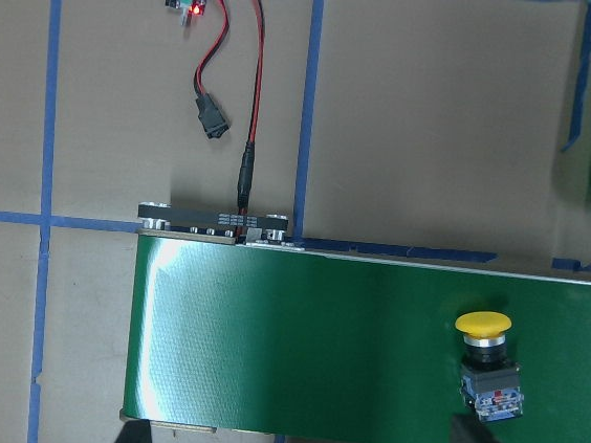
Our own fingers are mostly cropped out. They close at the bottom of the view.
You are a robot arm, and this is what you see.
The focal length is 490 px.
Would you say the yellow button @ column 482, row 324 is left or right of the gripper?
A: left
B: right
B
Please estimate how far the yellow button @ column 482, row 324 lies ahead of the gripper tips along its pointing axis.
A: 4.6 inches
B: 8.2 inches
B
